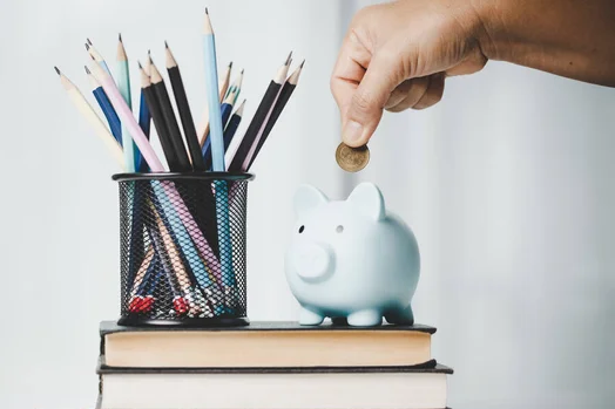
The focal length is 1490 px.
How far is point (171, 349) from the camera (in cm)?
90.2
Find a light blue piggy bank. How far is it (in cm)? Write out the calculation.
Location: (351, 259)
Endpoints: (305, 185), (390, 322)
Size in the image = √((390 − 305)² + (322 − 185)²) = 161 px
Actual size ≈ 10.2 cm
Distance = focal length × actual size ÷ size in the image = 1490 × 10.2 ÷ 161 = 94.4 cm
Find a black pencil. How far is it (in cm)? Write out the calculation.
Location: (184, 111)
Endpoints: (166, 42), (200, 171)
Size in the image = √((200 − 166)² + (171 − 42)²) = 133 px
Actual size ≈ 8.6 cm
Distance = focal length × actual size ÷ size in the image = 1490 × 8.6 ÷ 133 = 96.3 cm
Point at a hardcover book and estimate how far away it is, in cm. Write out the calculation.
Location: (267, 347)
Endpoints: (102, 347), (428, 347)
Size in the image = 428 − 102 = 326 px
Actual size ≈ 19.8 cm
Distance = focal length × actual size ÷ size in the image = 1490 × 19.8 ÷ 326 = 90.5 cm
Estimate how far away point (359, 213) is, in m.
0.947
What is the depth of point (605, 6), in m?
1.147
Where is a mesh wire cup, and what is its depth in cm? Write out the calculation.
Location: (183, 249)
Endpoints: (182, 174), (184, 325)
Size in the image = √((184 − 182)² + (325 − 174)²) = 151 px
Actual size ≈ 9.8 cm
Distance = focal length × actual size ÷ size in the image = 1490 × 9.8 ÷ 151 = 96.7 cm
